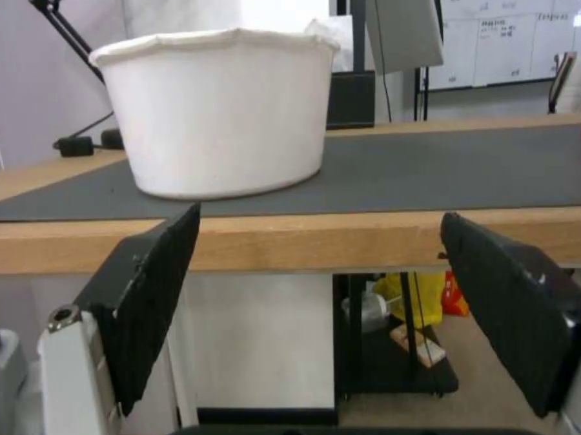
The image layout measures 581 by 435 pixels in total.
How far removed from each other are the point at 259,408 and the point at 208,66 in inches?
41.18

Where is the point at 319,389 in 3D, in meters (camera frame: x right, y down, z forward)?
(0.100, 0.442, 1.058)

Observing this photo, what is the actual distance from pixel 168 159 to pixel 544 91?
3.385 meters

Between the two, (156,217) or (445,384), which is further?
(445,384)

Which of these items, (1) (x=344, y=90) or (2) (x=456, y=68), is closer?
(1) (x=344, y=90)

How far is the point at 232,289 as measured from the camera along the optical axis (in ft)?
3.275

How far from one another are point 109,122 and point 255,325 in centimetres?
62.1

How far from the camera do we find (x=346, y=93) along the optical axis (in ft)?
2.321

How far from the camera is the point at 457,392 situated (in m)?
1.136

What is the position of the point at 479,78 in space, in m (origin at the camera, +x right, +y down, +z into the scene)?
(1.571, -0.864, 2.557)

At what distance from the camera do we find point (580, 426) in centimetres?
7.0

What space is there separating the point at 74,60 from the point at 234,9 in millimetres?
449

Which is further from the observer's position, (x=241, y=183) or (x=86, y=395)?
(x=241, y=183)

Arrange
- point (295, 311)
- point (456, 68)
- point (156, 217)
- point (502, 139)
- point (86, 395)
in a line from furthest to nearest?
point (456, 68) > point (295, 311) > point (502, 139) > point (156, 217) > point (86, 395)

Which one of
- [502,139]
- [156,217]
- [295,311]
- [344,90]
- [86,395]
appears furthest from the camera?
[295,311]

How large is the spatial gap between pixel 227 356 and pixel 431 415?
2.370 ft

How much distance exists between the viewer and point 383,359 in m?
1.198

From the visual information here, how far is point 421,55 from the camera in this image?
5.644 feet

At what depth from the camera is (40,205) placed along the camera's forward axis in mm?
293

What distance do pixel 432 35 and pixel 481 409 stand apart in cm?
134.1

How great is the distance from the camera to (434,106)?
8.947 ft

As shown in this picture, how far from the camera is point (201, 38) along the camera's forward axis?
217mm

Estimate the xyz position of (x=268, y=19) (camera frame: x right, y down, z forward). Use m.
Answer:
(-0.055, -0.381, 0.803)
